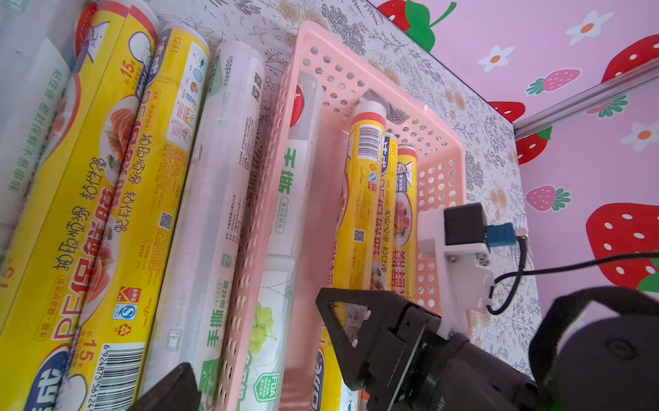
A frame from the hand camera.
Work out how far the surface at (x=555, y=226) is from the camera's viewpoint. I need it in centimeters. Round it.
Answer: 66
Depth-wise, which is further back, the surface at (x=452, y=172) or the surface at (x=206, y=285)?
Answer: surface at (x=452, y=172)
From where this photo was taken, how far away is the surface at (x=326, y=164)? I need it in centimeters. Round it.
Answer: 32
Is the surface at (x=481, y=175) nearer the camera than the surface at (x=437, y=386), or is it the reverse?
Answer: surface at (x=437, y=386)
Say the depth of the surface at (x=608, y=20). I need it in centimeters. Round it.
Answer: 51
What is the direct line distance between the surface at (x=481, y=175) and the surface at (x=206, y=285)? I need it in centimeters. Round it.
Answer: 55
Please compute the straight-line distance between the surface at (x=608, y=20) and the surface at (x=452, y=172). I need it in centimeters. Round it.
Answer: 47
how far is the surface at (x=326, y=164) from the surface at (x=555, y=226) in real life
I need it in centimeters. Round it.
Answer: 67
